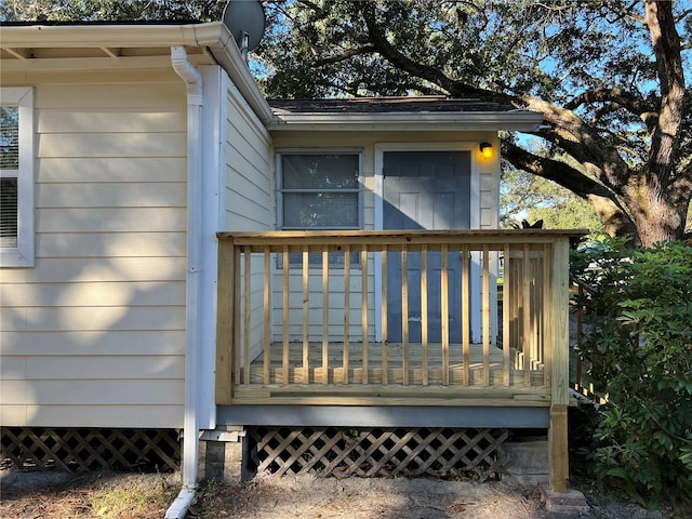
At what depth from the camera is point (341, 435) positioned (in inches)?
121

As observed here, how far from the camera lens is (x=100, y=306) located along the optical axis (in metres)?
2.98

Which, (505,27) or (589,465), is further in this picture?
(505,27)

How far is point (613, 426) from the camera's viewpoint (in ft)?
9.14

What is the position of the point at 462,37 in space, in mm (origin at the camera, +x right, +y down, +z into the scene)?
(2554, -4883, 10500)

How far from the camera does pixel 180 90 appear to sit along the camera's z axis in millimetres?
2967

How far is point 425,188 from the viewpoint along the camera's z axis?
180 inches

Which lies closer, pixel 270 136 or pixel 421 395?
pixel 421 395

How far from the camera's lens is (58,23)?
2697 millimetres

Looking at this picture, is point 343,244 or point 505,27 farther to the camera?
point 505,27

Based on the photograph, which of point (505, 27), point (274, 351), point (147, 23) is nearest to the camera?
point (147, 23)

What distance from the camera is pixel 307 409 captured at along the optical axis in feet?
9.77

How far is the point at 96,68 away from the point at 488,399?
10.3ft

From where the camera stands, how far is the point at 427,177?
4.57 meters

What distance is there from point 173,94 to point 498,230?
215 cm

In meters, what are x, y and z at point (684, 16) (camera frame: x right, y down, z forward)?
(6.83, -4.89, 9.62)

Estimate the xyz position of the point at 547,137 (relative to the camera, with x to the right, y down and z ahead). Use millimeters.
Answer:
(4042, -2438, 9578)

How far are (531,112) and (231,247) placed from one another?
285 centimetres

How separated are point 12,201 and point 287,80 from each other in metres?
8.04

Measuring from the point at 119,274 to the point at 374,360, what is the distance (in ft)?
6.30

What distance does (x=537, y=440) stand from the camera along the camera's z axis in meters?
3.02

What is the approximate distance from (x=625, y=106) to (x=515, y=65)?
7.88 feet

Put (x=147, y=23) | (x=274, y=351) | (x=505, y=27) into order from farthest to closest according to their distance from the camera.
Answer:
(x=505, y=27)
(x=274, y=351)
(x=147, y=23)
